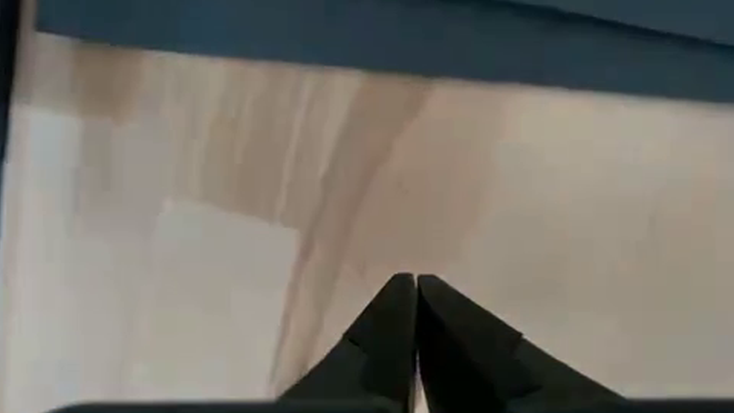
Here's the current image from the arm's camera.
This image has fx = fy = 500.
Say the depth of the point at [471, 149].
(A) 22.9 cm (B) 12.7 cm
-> B
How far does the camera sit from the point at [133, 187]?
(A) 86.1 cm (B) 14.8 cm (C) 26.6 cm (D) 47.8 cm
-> B
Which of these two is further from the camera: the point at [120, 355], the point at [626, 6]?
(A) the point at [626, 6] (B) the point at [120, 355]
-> B
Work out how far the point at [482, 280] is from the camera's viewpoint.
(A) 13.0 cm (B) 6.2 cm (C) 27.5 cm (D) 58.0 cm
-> A
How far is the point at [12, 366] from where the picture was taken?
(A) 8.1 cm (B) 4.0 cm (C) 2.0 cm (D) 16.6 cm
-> D
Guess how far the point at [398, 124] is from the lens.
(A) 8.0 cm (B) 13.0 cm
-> B
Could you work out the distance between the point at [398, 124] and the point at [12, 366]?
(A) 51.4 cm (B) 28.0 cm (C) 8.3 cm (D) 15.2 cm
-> D
